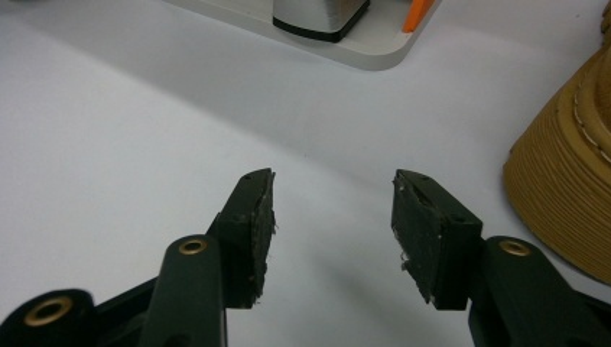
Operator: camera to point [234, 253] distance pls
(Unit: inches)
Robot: Approx. 2.8 inches
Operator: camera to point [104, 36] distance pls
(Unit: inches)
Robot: Approx. 9.3 inches
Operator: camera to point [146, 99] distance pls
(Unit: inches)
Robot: Approx. 7.8 inches
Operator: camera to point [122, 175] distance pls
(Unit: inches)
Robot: Approx. 6.7 inches
